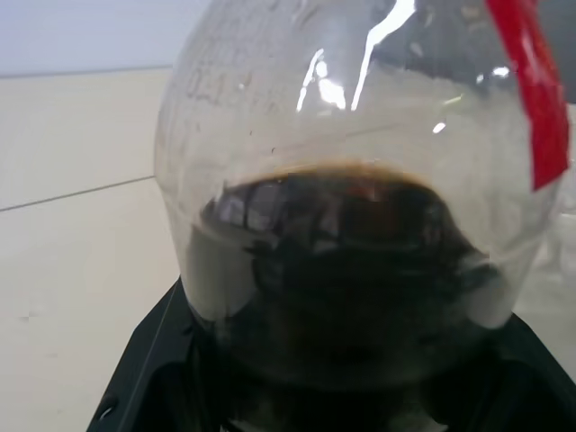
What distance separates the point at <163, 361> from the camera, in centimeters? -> 6.1 centimeters
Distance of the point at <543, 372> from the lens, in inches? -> 2.5 inches
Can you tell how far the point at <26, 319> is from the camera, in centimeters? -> 16.7 centimeters
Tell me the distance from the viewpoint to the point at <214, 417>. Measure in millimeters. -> 68 millimeters
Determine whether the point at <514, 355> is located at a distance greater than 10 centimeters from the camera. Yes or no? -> no
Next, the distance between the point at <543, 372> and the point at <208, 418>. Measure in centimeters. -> 6.2 centimeters
